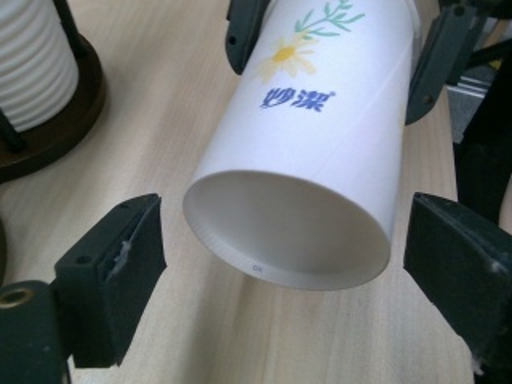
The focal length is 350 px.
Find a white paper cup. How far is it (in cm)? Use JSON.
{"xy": [290, 200], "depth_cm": 7.5}
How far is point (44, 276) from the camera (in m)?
0.14
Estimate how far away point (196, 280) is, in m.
0.15
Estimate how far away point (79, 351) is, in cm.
6.7
